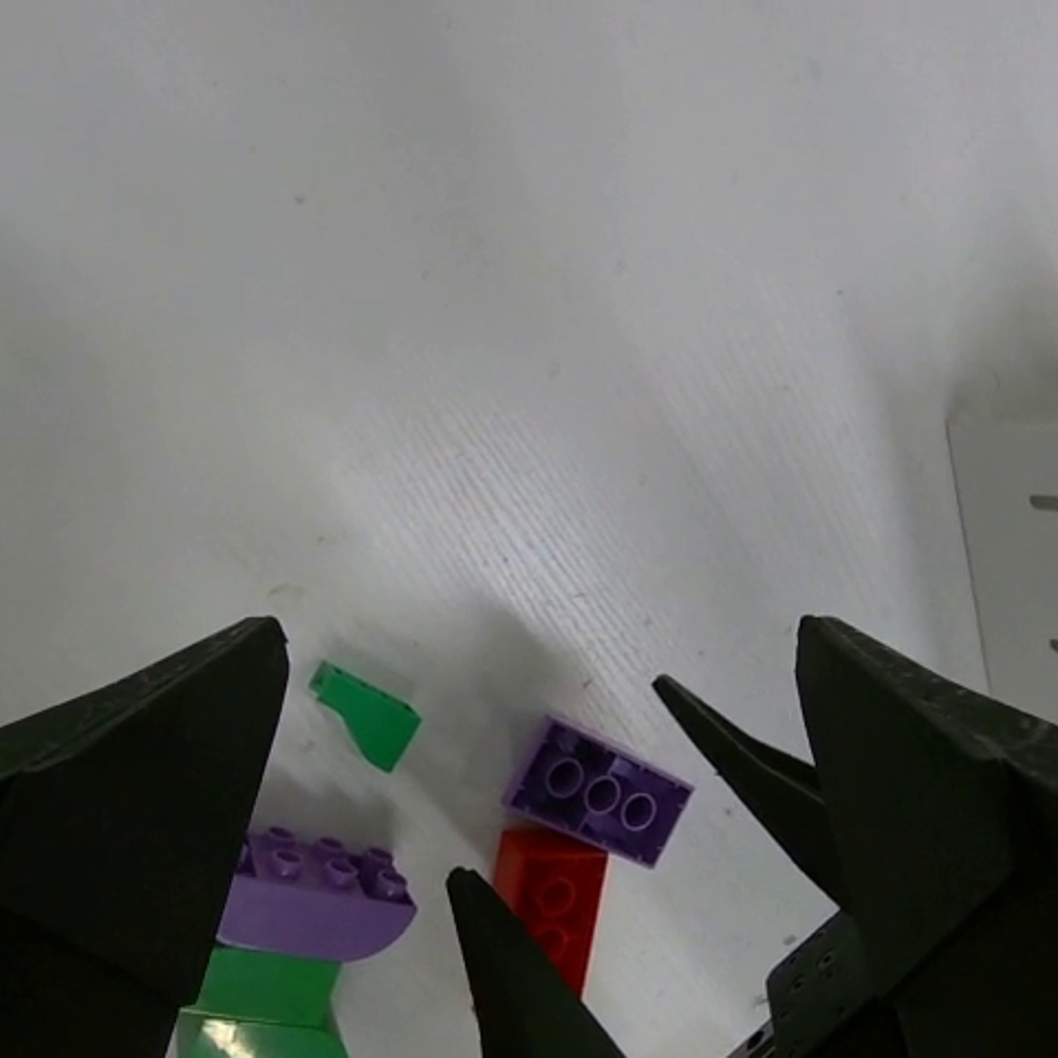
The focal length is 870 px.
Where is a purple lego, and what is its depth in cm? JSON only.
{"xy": [578, 783], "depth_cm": 27.9}
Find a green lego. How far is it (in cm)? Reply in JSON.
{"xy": [382, 726], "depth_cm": 25.5}
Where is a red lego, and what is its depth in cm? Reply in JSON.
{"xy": [549, 876], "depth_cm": 28.0}
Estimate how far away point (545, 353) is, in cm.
28.0
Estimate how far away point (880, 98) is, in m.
0.326
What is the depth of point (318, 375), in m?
0.251
